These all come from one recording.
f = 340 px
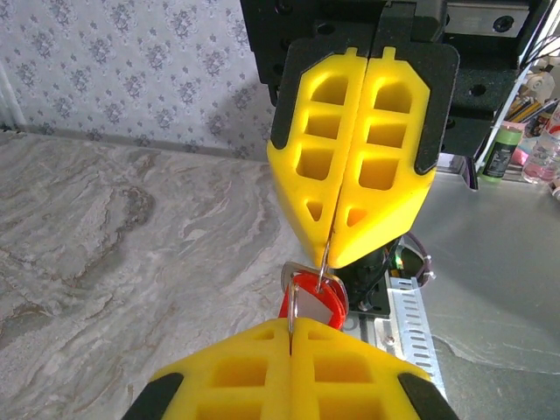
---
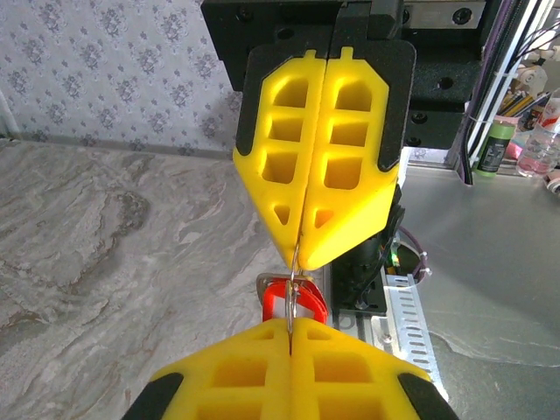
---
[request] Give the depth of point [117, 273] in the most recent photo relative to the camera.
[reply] I'd say 0.461 metres.
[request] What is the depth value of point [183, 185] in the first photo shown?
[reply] Point [183, 185] in the first photo shown sits about 0.618 metres away.
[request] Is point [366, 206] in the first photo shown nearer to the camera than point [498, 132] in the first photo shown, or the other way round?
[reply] Pretty sure it's point [366, 206] in the first photo shown.
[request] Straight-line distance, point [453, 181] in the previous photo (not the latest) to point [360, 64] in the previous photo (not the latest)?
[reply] Around 0.685 metres, point to point.
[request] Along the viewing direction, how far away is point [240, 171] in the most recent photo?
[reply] Its depth is about 0.106 metres.
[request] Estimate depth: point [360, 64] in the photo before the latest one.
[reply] 0.107 metres.
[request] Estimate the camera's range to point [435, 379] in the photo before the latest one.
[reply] 0.379 metres.
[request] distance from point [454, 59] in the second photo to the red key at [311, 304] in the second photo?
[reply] It comes to 0.105 metres.
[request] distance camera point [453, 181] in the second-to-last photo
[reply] About 0.708 metres.
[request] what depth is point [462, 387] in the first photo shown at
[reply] I'd estimate 0.374 metres.
